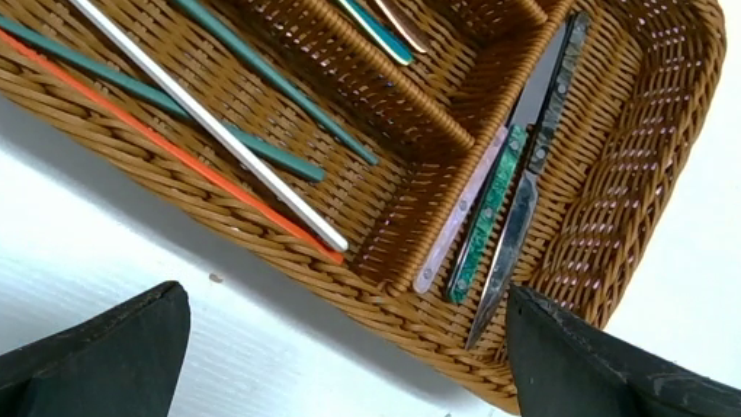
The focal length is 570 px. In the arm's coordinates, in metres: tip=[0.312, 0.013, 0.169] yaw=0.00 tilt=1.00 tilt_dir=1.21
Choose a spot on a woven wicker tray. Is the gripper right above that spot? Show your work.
Woven wicker tray: at (648, 67)
Spot straight below the gripper: (210, 270)
Error right in the image ≈ 0.294 m
Error up in the image ≈ 0.136 m
Image right, in the arm's axes = (cos(yaw), sin(yaw)) = (cos(0.00), sin(0.00)) = (1.000, 0.000)
Image up, in the arm's axes = (-sin(yaw), cos(yaw)) = (0.000, 1.000)
Move = error right * image right + error up * image up = 0.294 * (1.000, 0.000) + 0.136 * (0.000, 1.000) = (0.294, 0.136) m
Target = tip + move = (0.312, 0.013) + (0.294, 0.136) = (0.606, 0.149) m
Length of the move = sqrt(0.294^2 + 0.136^2) = 0.324 m
Lined up (within 0.02 m)? 0.324 >= 0.02, so no
